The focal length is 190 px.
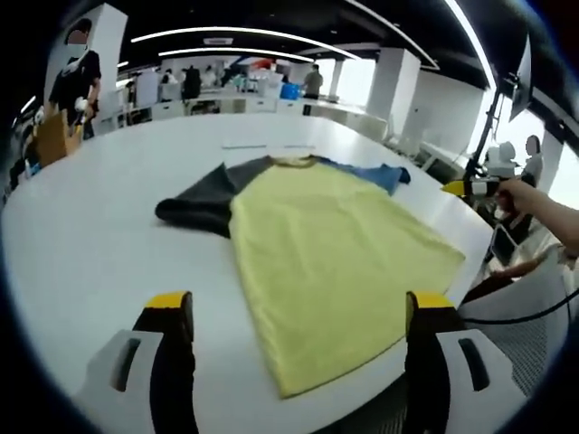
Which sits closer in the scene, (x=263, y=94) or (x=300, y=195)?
(x=300, y=195)

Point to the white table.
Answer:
[100,245]

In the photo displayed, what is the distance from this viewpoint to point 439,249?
0.276 metres

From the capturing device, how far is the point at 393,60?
2.897m

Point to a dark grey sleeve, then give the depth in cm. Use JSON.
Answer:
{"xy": [203, 202], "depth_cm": 24.9}

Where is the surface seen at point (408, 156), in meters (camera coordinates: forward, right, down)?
(2.807, 1.905, -0.958)

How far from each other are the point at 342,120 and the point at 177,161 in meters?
2.996

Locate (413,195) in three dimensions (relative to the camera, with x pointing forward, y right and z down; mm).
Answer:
(436, 305, -44)

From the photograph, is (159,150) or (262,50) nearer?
(159,150)

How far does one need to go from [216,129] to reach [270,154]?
311mm

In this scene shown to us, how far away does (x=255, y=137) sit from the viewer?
57.9 centimetres

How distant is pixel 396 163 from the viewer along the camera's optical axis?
2.129ft

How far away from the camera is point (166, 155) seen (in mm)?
403

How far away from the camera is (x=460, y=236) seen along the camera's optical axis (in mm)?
324

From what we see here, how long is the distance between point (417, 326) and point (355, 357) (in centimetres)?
10.9

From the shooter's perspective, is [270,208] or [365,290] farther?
[270,208]

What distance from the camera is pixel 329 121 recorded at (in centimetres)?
110.4

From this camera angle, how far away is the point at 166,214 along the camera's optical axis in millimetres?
221

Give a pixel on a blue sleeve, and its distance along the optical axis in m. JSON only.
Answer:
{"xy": [371, 171], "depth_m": 0.479}

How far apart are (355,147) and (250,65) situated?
20.287 feet
